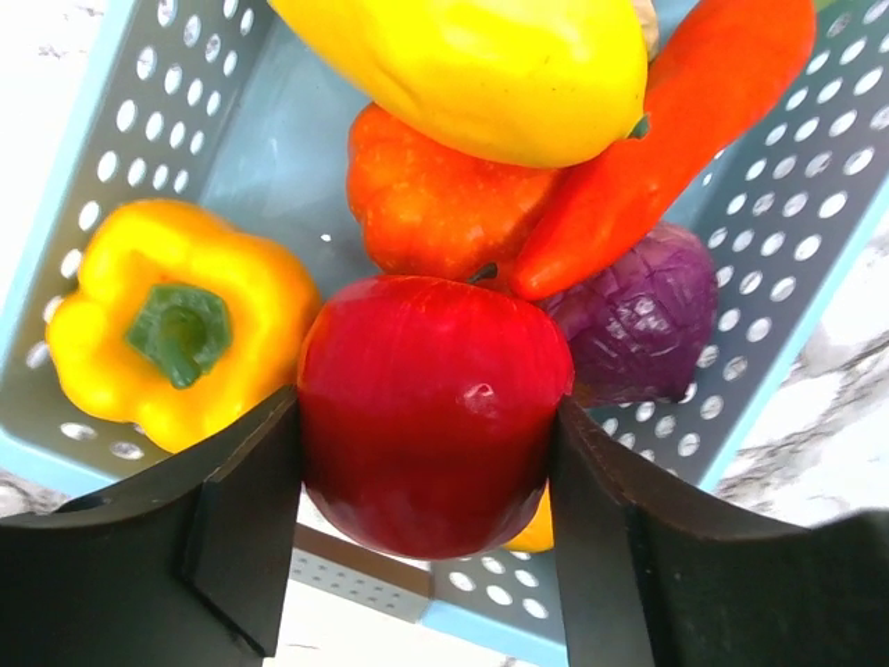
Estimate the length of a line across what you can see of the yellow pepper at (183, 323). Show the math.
Actual size ≈ 6.1 cm
Endpoints: (137, 422), (230, 227)
Apparent size = √((230 − 137)² + (422 − 227)²) = 216 px
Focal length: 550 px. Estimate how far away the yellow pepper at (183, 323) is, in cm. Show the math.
Distance from the camera = focal length × actual size / apparent size = 550 × 6.1 / 216 = 15.5 cm
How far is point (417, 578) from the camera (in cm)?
17.8
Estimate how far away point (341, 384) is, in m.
0.12
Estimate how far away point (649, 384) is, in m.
0.18
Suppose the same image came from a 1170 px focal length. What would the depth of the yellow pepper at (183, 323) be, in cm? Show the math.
Distance from the camera = focal length × actual size / apparent size = 1170 × 6.1 / 216 = 33.0 cm
